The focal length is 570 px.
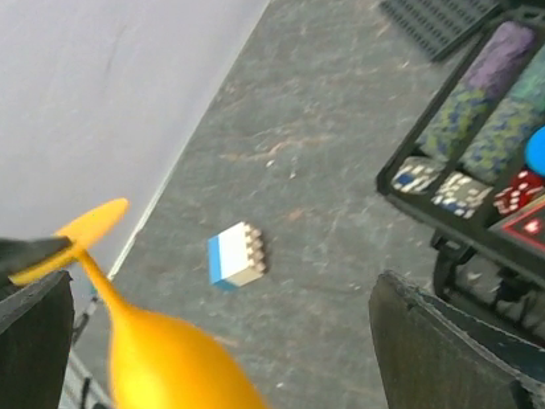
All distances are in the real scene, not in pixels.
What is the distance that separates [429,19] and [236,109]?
11.87 inches

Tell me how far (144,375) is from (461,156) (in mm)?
347

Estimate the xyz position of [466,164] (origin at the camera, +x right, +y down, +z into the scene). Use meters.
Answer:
(0.167, -0.034, 0.512)

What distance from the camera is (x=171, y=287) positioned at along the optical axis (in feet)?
2.54

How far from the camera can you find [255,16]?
92.2cm

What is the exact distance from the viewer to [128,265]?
0.85 metres

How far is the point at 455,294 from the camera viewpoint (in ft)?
1.68

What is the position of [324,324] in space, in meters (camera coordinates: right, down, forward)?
(0.054, 0.127, 0.606)

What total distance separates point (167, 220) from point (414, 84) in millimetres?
397

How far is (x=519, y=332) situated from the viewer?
469 millimetres

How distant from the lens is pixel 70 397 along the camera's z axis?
2.621 ft

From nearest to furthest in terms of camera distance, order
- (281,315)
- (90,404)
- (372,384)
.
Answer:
(372,384) → (281,315) → (90,404)

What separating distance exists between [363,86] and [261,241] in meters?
0.23

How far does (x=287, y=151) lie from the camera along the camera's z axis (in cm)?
74.9

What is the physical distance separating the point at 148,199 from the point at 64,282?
78.0 cm

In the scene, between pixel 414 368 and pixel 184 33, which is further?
pixel 184 33

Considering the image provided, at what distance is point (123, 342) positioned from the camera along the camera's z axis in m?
0.32

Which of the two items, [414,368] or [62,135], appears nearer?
[414,368]

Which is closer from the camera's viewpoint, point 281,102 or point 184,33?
point 281,102

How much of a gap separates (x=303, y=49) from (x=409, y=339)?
0.74 meters

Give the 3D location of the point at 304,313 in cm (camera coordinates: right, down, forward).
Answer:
(3.4, 11.9, 62.8)

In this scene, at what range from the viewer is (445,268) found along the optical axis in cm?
51.8

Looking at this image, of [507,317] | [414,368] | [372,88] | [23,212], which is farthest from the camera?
[23,212]
